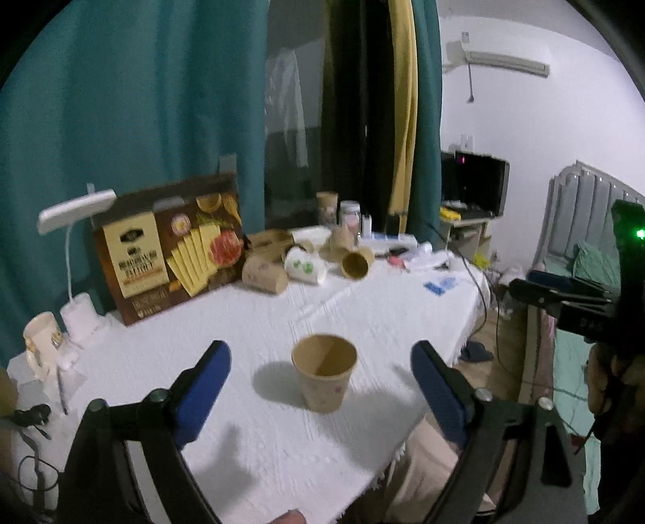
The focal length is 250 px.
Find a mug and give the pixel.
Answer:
(40, 339)

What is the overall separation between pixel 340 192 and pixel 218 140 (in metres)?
0.918

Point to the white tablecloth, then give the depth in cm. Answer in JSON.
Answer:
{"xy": [363, 306], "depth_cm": 49.4}

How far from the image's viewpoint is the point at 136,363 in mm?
322

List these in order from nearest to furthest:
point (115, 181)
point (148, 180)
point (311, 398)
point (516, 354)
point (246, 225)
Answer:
point (311, 398) < point (115, 181) < point (148, 180) < point (246, 225) < point (516, 354)

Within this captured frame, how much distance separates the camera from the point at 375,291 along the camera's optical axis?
1.790 feet

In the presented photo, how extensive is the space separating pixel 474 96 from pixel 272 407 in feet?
8.213

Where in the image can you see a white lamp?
[77,209]

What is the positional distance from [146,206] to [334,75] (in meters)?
1.290

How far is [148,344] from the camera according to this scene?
0.371 meters

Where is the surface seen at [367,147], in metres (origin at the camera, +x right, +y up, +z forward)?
(0.249, 0.670, 1.162)

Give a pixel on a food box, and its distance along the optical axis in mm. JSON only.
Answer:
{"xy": [169, 245], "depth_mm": 437}

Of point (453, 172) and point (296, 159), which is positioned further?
point (453, 172)

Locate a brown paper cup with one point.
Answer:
(325, 373)

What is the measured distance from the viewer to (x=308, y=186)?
1.472 m

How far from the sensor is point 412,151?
1054mm

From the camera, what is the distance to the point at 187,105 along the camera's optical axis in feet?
1.433

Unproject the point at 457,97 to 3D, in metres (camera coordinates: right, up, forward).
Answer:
(1.233, 1.583, 1.527)

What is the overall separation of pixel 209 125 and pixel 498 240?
2211mm

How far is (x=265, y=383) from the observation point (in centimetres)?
32.5

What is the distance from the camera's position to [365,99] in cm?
104.2
